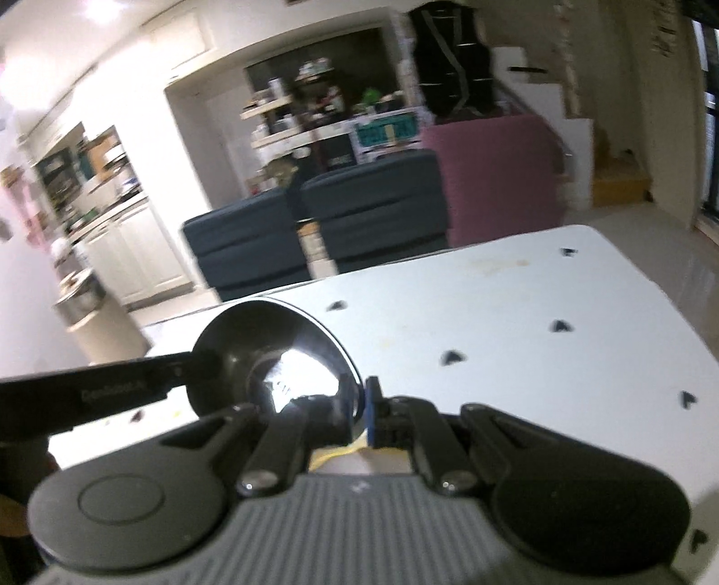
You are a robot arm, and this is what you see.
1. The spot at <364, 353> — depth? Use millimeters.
Close to 420 millimeters.
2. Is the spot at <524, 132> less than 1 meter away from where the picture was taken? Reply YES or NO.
NO.
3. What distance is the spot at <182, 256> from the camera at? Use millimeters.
I'd estimate 2155 millimeters.
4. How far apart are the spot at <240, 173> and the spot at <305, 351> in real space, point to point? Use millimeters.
Straight line: 2452 millimeters.
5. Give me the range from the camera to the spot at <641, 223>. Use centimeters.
About 165 centimeters from the camera.
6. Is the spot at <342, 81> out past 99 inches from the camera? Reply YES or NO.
NO.
